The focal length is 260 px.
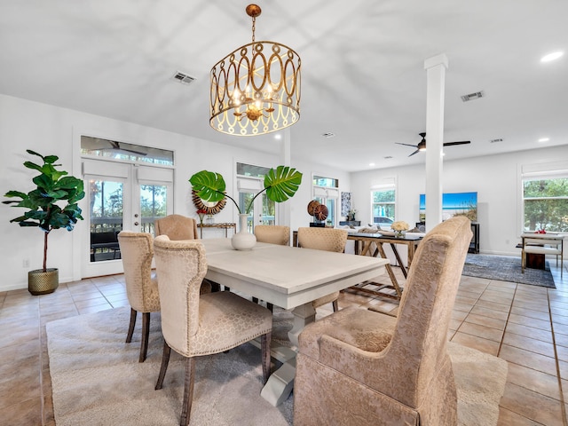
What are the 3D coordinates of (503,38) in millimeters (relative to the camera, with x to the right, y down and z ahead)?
(1988, -1578, 2342)

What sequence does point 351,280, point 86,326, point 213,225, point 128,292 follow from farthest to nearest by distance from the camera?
point 213,225 > point 86,326 > point 128,292 > point 351,280

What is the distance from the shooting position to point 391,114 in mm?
4168

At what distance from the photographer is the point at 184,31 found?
2.28m

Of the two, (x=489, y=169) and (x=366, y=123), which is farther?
(x=489, y=169)

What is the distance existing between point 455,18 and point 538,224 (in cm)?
680

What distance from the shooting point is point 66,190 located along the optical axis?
3.42 meters

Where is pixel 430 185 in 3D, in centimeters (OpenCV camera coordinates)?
(156, -30, 275)

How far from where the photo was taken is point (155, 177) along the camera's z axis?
4855 millimetres

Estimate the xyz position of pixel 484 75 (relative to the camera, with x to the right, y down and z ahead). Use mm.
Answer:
(2318, -1588, 2998)

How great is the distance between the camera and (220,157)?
19.3ft

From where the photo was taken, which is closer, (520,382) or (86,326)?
(520,382)

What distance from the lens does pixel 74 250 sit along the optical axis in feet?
13.1

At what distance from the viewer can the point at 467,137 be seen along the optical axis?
17.6ft

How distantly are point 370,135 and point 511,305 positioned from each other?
365cm

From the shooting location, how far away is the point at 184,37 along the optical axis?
236 cm

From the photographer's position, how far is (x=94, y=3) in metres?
1.97

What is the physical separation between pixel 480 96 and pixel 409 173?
5220mm

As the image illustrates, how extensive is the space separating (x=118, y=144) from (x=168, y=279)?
4193 mm

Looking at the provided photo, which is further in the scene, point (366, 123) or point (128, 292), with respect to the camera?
point (366, 123)

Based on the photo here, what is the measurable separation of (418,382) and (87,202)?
194 inches

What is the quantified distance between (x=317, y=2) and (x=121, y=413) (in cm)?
292

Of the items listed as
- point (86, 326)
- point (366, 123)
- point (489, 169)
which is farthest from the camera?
point (489, 169)
